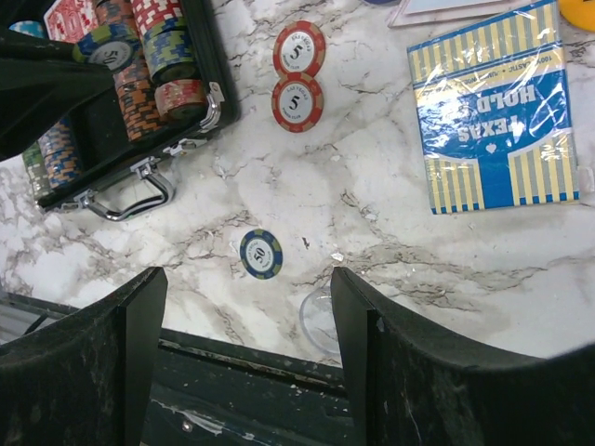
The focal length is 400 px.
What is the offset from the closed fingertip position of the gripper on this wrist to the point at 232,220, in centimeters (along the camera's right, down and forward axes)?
(-3.6, -2.2, 18.0)

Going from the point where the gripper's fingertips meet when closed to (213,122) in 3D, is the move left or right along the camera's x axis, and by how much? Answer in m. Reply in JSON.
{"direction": "left", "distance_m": 0.042}

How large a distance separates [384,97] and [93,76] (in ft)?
0.565

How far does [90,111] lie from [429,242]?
13.73 inches

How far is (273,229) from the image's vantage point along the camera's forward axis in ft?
1.011

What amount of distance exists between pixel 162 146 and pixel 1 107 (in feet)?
0.403

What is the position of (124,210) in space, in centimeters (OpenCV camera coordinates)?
(-18.0, -1.3, 40.6)

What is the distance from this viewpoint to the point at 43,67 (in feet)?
0.647

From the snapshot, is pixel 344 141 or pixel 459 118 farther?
pixel 344 141

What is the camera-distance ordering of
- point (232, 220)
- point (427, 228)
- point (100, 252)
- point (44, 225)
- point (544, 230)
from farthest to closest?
point (44, 225) → point (100, 252) → point (232, 220) → point (427, 228) → point (544, 230)

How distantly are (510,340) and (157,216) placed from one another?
11.81 inches

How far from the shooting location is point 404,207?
25.3 cm

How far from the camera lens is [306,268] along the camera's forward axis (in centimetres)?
29.8

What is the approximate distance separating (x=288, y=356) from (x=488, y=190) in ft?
0.643

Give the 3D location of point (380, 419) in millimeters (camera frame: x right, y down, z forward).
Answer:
(18, 43, 90)

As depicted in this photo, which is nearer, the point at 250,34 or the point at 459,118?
the point at 459,118

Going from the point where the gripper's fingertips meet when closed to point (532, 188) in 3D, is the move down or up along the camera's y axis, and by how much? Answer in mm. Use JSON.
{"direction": "up", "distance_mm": 36}

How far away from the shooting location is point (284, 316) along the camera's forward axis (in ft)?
1.036

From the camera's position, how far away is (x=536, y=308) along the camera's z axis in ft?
0.737

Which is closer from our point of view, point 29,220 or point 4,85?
point 4,85

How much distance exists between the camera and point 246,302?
0.335 m

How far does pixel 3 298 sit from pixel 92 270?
1.048ft

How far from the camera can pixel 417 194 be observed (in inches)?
9.75

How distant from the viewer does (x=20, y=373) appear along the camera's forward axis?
57 millimetres

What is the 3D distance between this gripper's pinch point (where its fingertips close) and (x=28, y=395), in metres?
0.093

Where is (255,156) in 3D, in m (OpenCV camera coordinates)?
(-0.033, -0.051, 0.306)

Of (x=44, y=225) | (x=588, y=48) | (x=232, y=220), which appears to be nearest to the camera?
(x=588, y=48)
